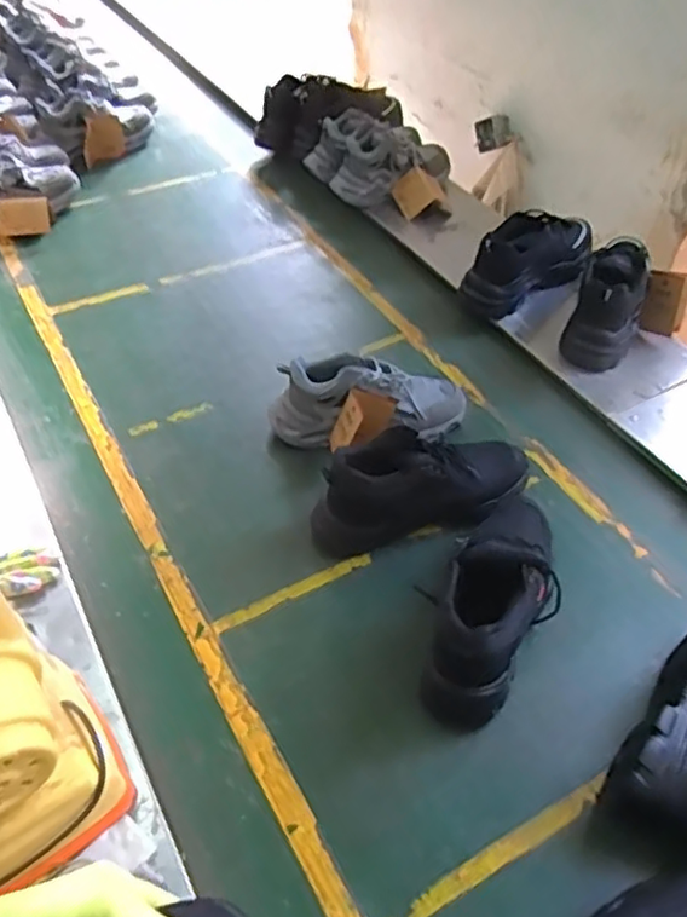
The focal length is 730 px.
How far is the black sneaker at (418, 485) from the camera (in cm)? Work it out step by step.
Edges: (311, 516), (526, 458)
Actual size across the line of sight ≈ 29.8 cm
Apparent size = √((526 - 311)² + (516 - 458)²) = 223 px
Depth = focal length · actual size / apparent size = 730 · 29.8 / 223 = 97.6 cm
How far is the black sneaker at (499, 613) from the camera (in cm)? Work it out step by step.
Edges: (545, 517), (431, 714)
Actual size across the line of sight ≈ 26.7 cm
Apparent size = √((545 - 431)² + (714 - 517)²) = 228 px
Depth = focal length · actual size / apparent size = 730 · 26.7 / 228 = 85.5 cm
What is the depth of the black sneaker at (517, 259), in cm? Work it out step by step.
Edges: (459, 294), (589, 223)
Actual size across the line of sight ≈ 26.5 cm
Apparent size = √((589 - 459)² + (294 - 223)²) = 148 px
Depth = focal length · actual size / apparent size = 730 · 26.5 / 148 = 130.7 cm
